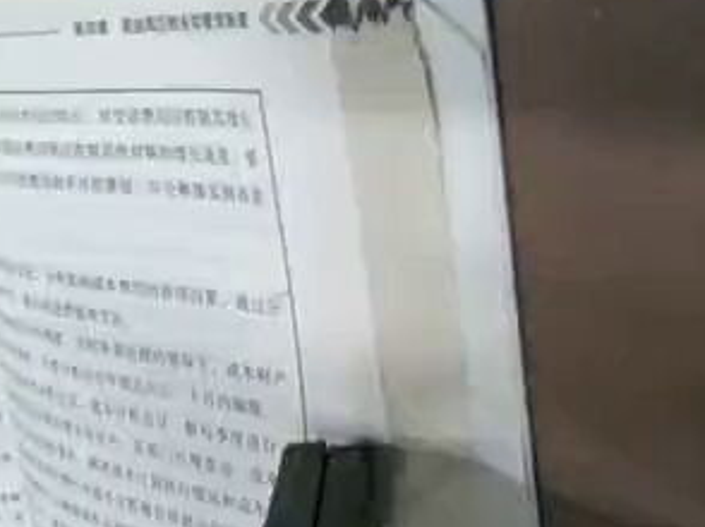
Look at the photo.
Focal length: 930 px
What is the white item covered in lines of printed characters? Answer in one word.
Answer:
Book
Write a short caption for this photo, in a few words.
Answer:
Gripper over a printed page
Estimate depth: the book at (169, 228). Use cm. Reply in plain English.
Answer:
The depth is 17.8 cm.
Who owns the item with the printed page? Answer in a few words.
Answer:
Can't tell from the photo.
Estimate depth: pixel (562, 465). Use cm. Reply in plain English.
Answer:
Estimated at 13.4 cm.
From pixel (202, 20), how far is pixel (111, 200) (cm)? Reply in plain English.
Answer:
My estimate is 4.8 cm.
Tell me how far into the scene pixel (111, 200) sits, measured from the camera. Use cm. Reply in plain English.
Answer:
Roughly 18.8 cm.
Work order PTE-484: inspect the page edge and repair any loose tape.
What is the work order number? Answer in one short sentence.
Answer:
The work order number is PTE-484.
